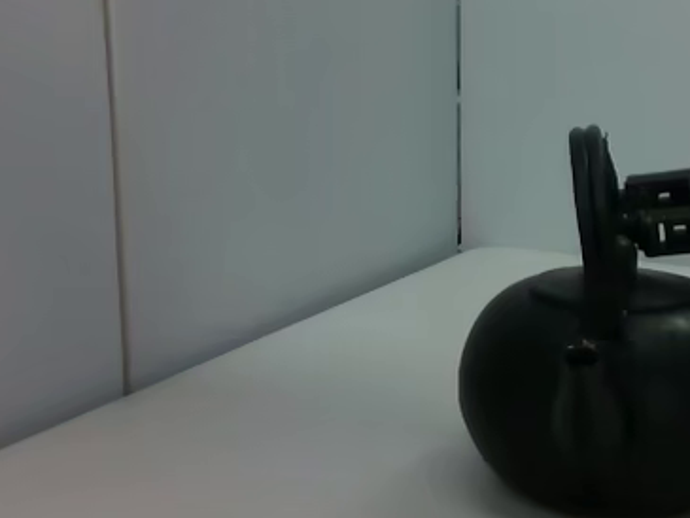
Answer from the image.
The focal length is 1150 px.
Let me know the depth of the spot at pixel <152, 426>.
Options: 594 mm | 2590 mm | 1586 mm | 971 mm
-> 594 mm
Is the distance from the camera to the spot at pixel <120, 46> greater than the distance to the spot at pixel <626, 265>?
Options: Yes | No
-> Yes
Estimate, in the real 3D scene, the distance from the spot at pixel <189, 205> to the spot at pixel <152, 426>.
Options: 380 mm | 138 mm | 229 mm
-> 138 mm
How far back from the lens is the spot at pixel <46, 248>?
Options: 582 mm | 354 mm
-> 582 mm
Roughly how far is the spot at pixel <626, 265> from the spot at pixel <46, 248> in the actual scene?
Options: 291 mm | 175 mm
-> 291 mm
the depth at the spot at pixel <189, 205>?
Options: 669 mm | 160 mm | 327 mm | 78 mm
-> 669 mm
